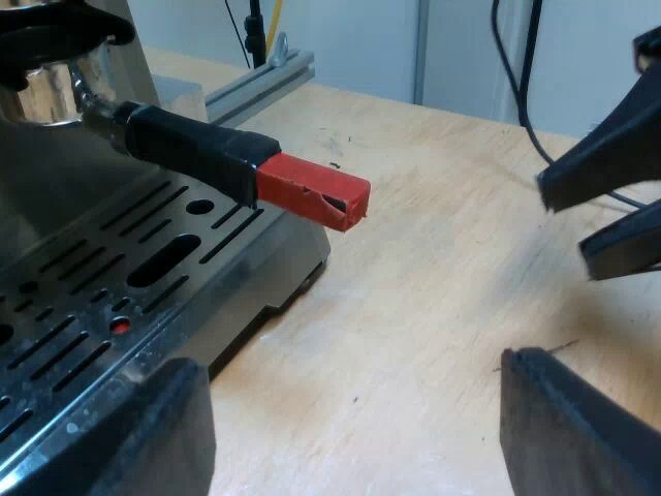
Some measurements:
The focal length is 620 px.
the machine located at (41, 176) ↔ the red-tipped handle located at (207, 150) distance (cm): 15.6
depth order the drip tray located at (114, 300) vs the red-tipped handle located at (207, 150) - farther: drip tray
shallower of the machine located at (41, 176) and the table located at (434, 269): machine
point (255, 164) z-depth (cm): 26.5
